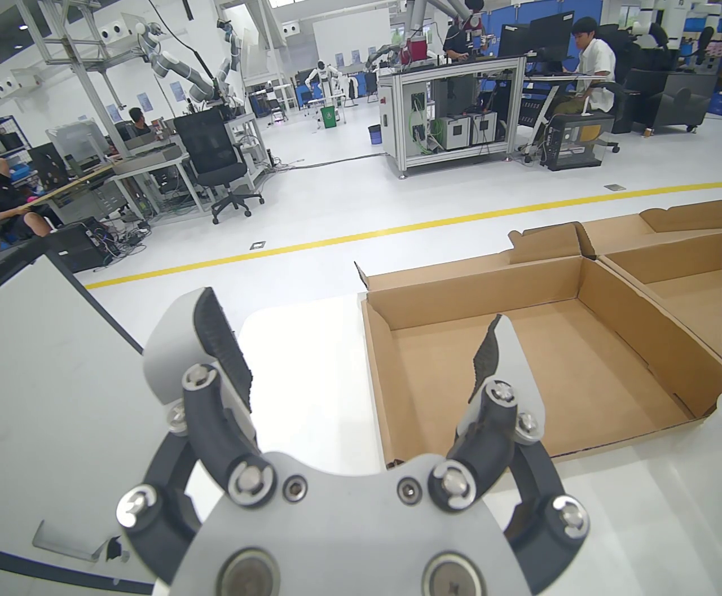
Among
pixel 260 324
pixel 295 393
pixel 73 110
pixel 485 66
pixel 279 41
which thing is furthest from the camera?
pixel 279 41

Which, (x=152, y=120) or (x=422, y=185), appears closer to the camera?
(x=422, y=185)

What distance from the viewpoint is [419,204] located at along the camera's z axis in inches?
96.80

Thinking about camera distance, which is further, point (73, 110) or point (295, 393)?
point (73, 110)

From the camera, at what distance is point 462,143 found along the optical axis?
2.928 meters

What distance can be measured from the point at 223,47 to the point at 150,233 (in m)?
2.934

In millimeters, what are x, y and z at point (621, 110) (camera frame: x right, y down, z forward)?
(3002, -2137, 2673)

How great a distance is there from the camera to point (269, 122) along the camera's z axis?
239.71 inches

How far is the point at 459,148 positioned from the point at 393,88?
0.998m

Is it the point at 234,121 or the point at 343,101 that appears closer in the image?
the point at 234,121

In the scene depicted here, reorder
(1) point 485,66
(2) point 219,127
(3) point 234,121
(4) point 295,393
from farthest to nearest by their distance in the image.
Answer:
(3) point 234,121, (2) point 219,127, (1) point 485,66, (4) point 295,393

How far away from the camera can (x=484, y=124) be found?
281.6cm

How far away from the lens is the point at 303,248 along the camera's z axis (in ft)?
7.272

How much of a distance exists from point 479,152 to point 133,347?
3522 mm

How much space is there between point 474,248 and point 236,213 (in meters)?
2.646

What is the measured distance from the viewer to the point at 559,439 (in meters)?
0.253

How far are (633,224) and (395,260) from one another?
1.374 m

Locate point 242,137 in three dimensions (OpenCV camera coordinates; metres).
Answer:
(-1.425, -2.126, 3.413)

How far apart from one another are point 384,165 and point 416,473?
12.598 feet

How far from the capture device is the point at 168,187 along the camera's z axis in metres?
3.681

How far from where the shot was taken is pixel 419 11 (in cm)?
241.3

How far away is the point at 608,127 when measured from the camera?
2415 millimetres

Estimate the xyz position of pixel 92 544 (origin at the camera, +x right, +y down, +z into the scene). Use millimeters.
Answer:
(-415, 388, 374)
